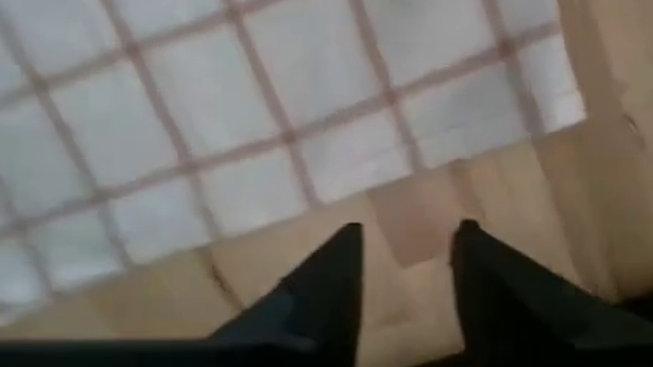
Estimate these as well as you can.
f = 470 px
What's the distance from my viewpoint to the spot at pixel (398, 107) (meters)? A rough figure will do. About 0.23 meters from the camera.
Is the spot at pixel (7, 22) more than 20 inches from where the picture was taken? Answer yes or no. no
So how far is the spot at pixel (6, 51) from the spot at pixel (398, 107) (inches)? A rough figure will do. Around 8 inches, point to point.
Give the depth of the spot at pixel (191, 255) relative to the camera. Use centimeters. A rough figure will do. I'd say 27 centimeters.
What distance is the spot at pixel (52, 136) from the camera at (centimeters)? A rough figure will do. 26 centimeters from the camera.
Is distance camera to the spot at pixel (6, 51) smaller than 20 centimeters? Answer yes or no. no
